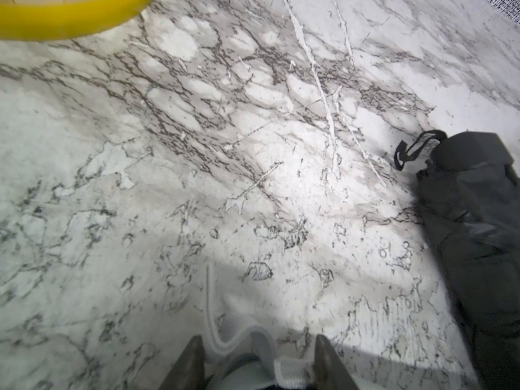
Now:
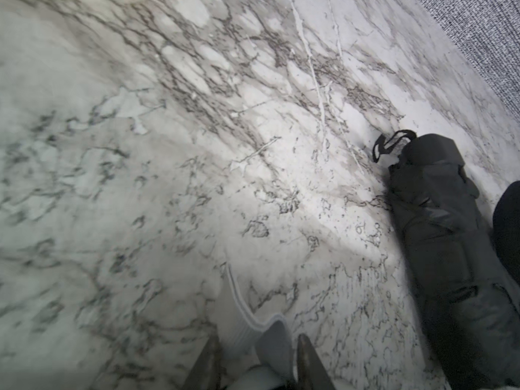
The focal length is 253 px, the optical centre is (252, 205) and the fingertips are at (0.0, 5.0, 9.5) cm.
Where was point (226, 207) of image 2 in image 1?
[223, 252]
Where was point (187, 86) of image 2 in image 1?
[175, 127]
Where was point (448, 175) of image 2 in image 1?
[492, 179]
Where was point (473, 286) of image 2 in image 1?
out of view
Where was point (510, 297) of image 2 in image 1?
out of view
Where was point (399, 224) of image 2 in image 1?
[434, 239]
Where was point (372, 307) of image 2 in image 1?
[405, 343]
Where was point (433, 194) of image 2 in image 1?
[472, 205]
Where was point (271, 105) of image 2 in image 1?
[269, 129]
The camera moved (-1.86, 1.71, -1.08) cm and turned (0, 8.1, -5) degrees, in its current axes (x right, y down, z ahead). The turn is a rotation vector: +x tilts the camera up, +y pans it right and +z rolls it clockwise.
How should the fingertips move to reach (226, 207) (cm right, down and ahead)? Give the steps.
Same point in image 1: (223, 252)
Lens distortion: small
Corrected for the turn = (223, 252) rotated by (0, -8.1, 5) degrees = (182, 249)
Parallax in x = 182 - 226 = -44 px
Pixels from centre = 182 - 252 = -70 px
Depth = (focal length × move right - pixels from centre × move ahead) / parallax = (253 × (-1.86) - (-70) × (-1.08)) / (-44) = (-470.58 - 75.6) / (-44) = -546.18 / (-44) = 12.4 cm
Right of the camera = (x - centre x) × depth / focal length = (226 - 252) × 12.4 / 253 = -1.3 cm
Down from the camera = (y - centre y) × depth / focal length = (207 - 205) × 12.4 / 253 = 0.1 cm
From the fingertips = (right, down, depth) - fingertips = (-1.3, 0.1, 12.4) - (0.0, 5.0, 9.5) = (-1.3, -4.9, 2.9) cm
Between the fingers? no
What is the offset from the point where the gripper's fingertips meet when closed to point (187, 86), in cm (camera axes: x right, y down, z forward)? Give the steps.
Same point in image 1: (175, 127)
Lens distortion: small
Corrected for the turn = (175, 127) rotated by (0, -8.1, 5) degrees = (142, 114)
Parallax in x = 142 - 187 = -45 px
Pixels from centre = 142 - 252 = -110 px
Depth = (focal length × move right - pixels from centre × move ahead) / parallax = (253 × (-1.86) - (-110) × (-1.08)) / (-45) = (-470.58 - 118.8) / (-45) = -589.38 / (-45) = 13.1 cm
Right of the camera ≈ -3.4 cm
Down from the camera ≈ -5.8 cm
From the fingertips = (right, down, depth) - fingertips = (-3.4, -5.8, 13.1) - (0.0, 5.0, 9.5) = (-3.4, -10.8, 3.6) cm
Between the fingers? no
